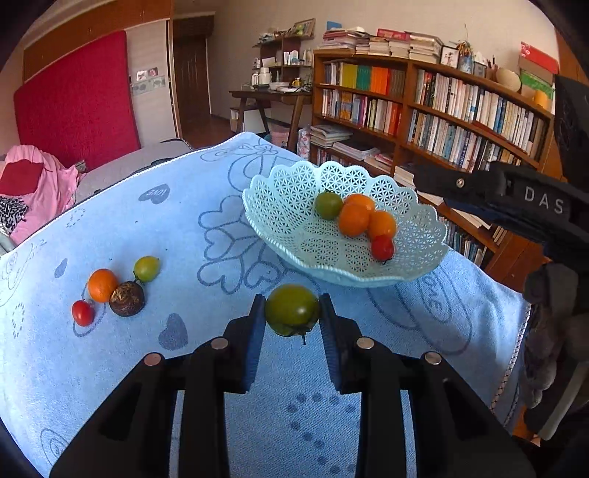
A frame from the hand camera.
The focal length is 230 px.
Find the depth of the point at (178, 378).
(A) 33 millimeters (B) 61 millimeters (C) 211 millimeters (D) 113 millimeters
B

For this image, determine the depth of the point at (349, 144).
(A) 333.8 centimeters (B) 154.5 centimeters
B

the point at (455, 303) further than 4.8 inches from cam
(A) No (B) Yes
B

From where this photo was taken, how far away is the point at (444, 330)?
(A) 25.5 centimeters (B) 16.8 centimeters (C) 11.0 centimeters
B

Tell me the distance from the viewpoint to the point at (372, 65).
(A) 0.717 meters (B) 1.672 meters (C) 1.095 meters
C

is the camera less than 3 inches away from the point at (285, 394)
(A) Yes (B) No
B

